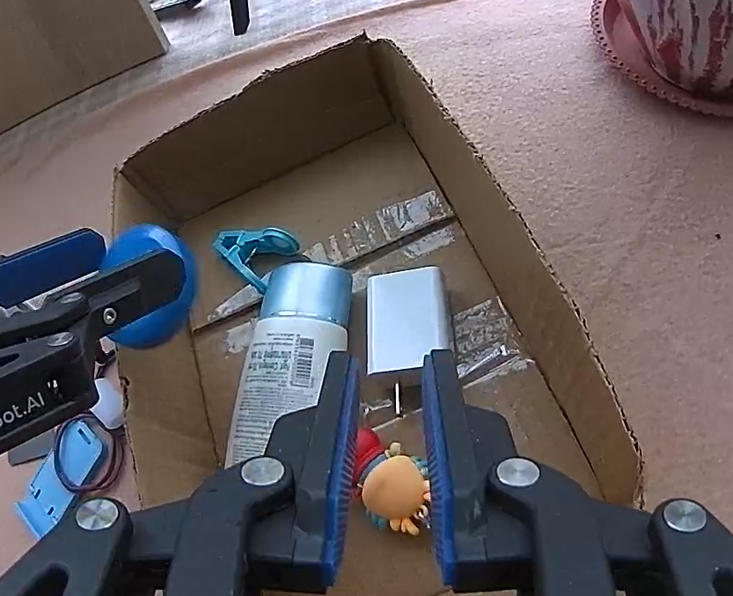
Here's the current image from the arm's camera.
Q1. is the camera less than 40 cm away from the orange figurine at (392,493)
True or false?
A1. true

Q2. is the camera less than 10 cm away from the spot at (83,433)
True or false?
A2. false

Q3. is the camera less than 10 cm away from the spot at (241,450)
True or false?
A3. false

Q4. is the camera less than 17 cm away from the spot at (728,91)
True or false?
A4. false

